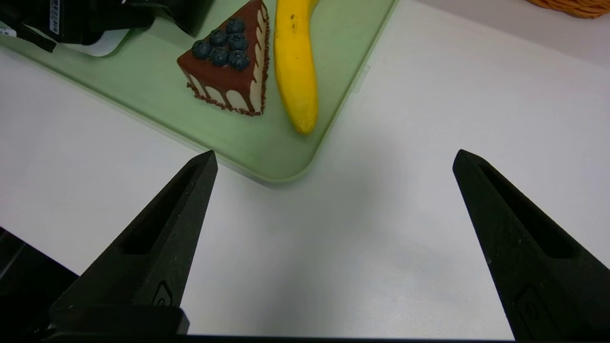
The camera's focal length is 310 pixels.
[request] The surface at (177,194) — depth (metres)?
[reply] Depth: 0.100 metres.
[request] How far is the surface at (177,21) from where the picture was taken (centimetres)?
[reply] The camera is 27.8 centimetres from the surface at (177,21).
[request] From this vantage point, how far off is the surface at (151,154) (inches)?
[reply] 11.1 inches.
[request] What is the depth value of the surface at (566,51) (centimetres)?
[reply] Approximately 27.9 centimetres.
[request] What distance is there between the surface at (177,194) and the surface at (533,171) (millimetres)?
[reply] About 278 millimetres, straight-line.
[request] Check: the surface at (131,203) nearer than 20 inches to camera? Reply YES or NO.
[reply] YES
